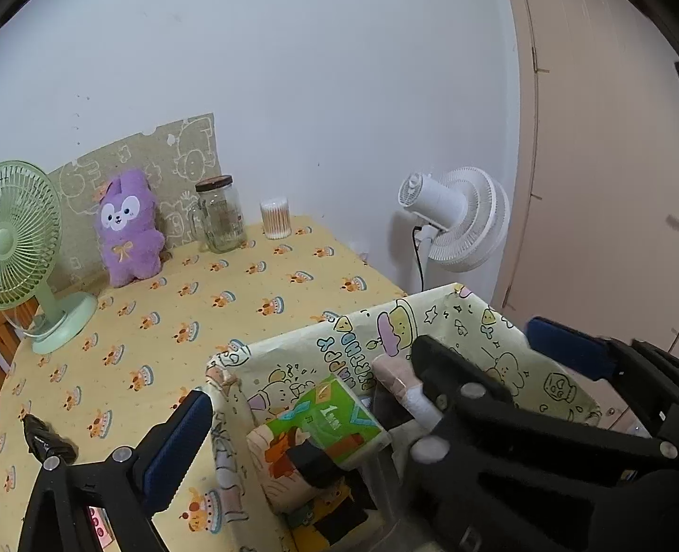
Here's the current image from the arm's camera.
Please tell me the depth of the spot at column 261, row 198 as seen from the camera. About 63.9 cm
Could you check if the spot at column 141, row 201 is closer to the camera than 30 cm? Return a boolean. False
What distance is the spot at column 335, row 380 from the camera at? About 16.1 cm
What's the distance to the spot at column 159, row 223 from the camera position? About 54.3 cm
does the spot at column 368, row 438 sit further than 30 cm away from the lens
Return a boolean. False
